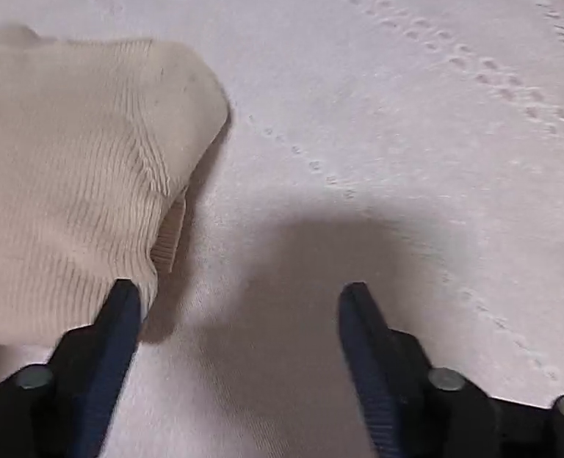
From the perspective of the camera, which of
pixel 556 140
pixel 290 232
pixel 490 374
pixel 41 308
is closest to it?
pixel 41 308

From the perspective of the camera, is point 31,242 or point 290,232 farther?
point 290,232

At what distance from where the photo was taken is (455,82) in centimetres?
34.2

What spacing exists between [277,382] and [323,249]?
0.269 ft

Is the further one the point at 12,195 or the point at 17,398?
the point at 12,195

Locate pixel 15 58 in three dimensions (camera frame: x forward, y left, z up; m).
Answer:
(0.296, 0.211, 0.132)

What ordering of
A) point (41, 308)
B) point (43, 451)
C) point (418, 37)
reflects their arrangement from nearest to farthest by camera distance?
point (43, 451), point (41, 308), point (418, 37)

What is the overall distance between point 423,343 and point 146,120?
0.662ft

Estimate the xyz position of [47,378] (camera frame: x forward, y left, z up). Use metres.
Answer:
(0.074, 0.043, -0.029)

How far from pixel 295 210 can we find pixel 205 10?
0.798 feet

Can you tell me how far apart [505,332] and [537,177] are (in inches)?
4.85

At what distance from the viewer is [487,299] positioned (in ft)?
0.802

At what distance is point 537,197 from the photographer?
28.1 cm

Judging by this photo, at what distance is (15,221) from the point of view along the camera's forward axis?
0.207m

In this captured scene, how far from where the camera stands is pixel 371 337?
0.095 m

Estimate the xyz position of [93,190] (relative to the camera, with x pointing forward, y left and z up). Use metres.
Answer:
(0.218, 0.096, 0.018)

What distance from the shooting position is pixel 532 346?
0.227 metres

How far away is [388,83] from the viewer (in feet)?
1.115

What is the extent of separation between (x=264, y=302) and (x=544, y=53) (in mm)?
360

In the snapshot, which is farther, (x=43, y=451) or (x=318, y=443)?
(x=318, y=443)

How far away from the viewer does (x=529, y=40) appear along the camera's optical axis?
0.377m

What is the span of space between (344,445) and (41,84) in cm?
29.6

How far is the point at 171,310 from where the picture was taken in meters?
0.238
